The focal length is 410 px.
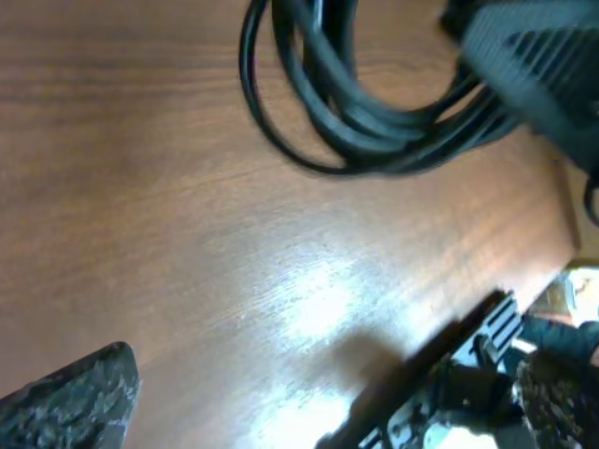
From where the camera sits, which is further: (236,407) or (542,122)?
(236,407)

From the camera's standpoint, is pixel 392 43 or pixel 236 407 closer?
pixel 236 407

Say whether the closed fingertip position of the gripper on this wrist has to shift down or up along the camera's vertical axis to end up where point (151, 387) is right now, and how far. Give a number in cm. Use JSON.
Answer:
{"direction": "down", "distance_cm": 7.4}

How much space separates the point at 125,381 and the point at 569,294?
8.125 ft

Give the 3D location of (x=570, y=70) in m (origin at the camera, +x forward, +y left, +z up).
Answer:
(0.124, -0.089, 0.051)

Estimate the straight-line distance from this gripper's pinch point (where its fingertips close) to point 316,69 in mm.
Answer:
84

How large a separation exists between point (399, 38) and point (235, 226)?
1.039ft

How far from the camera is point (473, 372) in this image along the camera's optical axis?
15.42 inches

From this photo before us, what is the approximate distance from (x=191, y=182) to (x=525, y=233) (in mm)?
547

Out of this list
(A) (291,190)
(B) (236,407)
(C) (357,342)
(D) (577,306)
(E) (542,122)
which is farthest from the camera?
(D) (577,306)

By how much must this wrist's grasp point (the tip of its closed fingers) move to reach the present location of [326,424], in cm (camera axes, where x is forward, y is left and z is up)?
(26.3, -1.6, -14.4)

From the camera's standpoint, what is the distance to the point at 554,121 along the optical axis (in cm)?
13.5

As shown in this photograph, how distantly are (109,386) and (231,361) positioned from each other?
0.237 meters

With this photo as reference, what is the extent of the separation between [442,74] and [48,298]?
19.38 inches

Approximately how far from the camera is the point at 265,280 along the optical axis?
0.336 metres

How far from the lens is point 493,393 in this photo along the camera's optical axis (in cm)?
36.4

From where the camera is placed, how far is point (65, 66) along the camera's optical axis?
26.8 cm

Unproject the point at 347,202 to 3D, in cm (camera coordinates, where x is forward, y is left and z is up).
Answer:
(39.8, -4.8, 2.1)

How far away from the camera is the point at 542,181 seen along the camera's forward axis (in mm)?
680

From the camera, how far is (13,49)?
0.253m

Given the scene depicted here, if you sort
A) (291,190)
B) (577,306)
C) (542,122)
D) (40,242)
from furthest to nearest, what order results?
(577,306) → (291,190) → (40,242) → (542,122)

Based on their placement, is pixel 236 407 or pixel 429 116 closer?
pixel 429 116

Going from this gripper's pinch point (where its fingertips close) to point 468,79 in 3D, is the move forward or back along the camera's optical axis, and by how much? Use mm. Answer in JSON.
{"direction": "forward", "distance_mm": 43}

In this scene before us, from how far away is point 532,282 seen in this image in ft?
2.042

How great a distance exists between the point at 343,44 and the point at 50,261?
22.0 centimetres

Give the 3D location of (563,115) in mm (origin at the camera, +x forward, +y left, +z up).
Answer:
(133, -93, 38)

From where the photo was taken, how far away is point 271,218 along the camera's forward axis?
34.5cm
